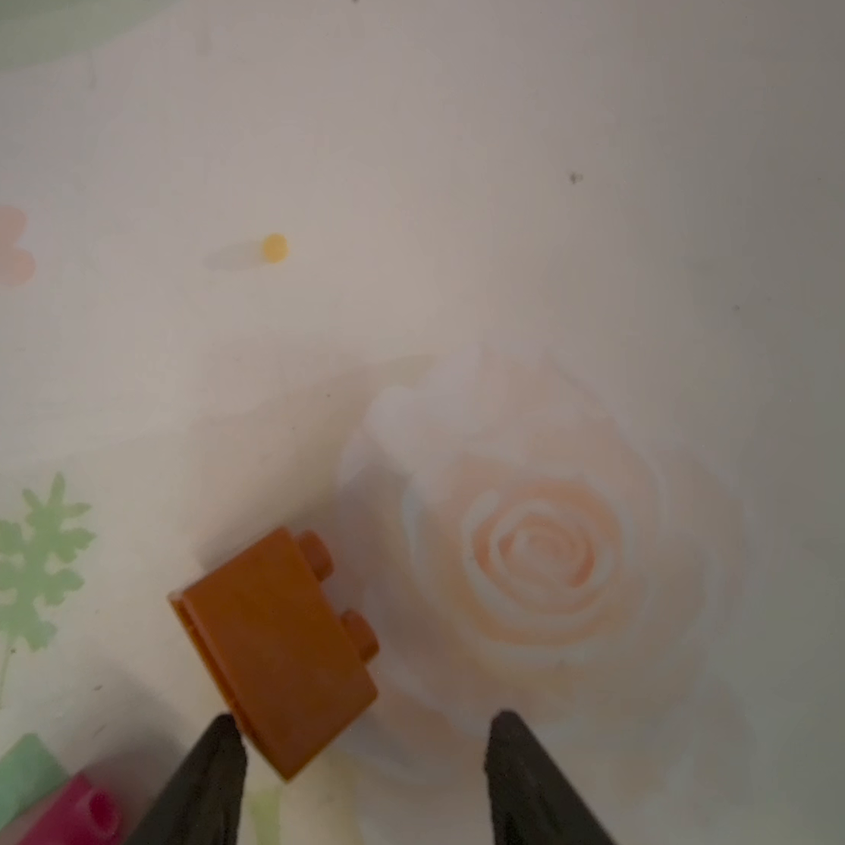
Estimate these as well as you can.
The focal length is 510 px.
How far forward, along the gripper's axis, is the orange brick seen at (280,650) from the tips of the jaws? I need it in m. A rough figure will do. 0.01
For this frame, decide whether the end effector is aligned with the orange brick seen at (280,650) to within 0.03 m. yes
